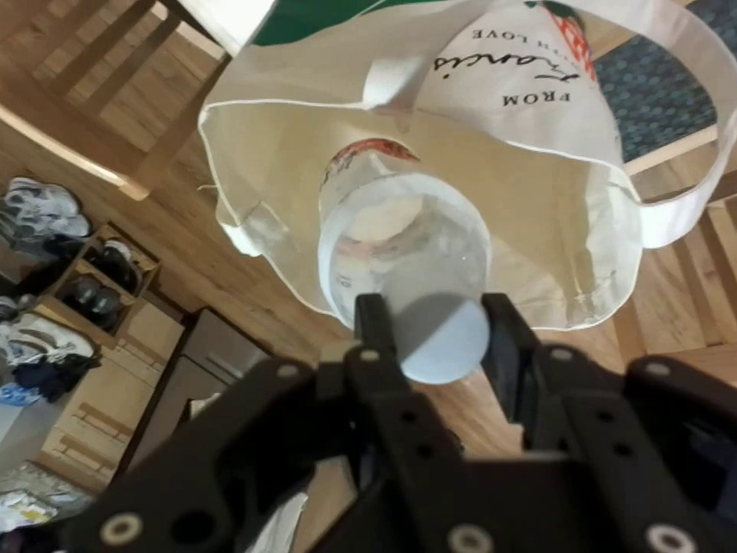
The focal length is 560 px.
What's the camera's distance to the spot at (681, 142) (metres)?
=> Approximately 1.037 m.
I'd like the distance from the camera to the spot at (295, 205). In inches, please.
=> Depth: 17.5 in.
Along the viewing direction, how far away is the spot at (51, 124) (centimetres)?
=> The camera is 67.5 cm from the spot at (51, 124).
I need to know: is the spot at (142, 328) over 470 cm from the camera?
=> no
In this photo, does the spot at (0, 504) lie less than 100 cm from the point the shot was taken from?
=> no
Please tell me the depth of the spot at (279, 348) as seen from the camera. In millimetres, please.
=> Close to 2359 mm.
